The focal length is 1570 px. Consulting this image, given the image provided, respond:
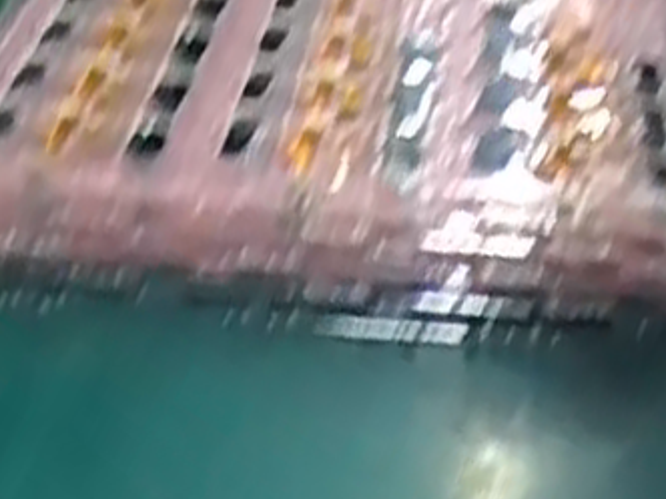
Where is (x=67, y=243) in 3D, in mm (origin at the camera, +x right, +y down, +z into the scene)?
(-94, -2, 551)

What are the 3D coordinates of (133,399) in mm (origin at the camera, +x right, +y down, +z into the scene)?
(-73, 55, 568)

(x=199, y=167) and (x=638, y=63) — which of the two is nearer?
(x=199, y=167)

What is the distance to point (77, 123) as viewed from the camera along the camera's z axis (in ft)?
1.94

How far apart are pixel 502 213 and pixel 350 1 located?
7.59 inches

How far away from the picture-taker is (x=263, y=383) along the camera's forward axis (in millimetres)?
562

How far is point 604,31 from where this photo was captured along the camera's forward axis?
0.70 meters

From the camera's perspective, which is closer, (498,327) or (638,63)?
(498,327)

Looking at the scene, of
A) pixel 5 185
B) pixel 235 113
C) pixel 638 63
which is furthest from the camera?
pixel 638 63

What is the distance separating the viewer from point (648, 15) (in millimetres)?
709

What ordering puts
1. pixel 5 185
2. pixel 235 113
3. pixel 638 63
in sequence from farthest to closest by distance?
pixel 638 63 → pixel 235 113 → pixel 5 185

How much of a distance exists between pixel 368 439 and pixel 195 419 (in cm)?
6.4

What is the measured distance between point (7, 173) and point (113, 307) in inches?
2.37

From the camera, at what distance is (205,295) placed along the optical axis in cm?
55.4

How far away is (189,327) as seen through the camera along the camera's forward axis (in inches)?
21.96

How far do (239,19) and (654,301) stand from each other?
21.7 centimetres

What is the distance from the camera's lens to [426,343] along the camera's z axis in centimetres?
55.6

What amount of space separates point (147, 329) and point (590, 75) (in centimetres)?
22.0

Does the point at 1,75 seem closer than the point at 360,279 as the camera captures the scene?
No

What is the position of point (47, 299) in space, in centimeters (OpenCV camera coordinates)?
(-10.2, 1.8, 55.8)

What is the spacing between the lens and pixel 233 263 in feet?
1.81

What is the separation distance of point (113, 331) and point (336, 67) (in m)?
0.15

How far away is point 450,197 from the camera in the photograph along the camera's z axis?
1.760 feet
